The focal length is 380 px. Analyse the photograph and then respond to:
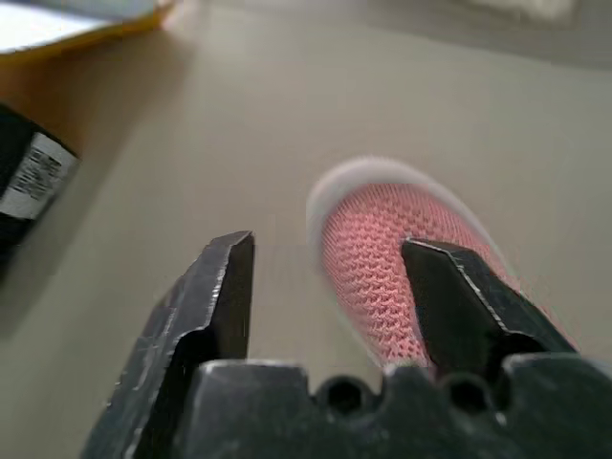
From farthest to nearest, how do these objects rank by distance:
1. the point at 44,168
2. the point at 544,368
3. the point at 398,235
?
the point at 44,168 → the point at 398,235 → the point at 544,368

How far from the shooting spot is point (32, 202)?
0.232 metres

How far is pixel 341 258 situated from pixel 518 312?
9.2 centimetres

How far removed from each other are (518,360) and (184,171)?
0.647 ft

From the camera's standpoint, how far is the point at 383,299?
142mm

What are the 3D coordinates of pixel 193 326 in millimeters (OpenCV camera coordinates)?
(-18, 16, 62)

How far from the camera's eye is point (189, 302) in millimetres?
67

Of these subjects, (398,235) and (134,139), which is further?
(134,139)

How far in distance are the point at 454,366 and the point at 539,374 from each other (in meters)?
0.020

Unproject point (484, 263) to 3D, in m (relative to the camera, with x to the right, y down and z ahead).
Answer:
(0.038, 0.007, 0.079)

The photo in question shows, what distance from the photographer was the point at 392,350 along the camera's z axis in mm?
136

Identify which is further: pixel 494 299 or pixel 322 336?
pixel 322 336

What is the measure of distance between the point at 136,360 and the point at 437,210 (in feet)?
0.440

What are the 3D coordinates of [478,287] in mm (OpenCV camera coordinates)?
(34, 11, 72)

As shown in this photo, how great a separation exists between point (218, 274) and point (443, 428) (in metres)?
0.046

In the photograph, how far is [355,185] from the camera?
0.170 metres

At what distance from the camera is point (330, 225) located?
0.166m

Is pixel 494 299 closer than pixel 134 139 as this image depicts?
Yes

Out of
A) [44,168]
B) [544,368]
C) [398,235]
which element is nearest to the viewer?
[544,368]

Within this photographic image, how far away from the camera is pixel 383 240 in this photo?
0.504ft

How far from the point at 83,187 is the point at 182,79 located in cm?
9.3

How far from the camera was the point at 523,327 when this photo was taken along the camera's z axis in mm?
65

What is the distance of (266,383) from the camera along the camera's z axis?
2.24 inches
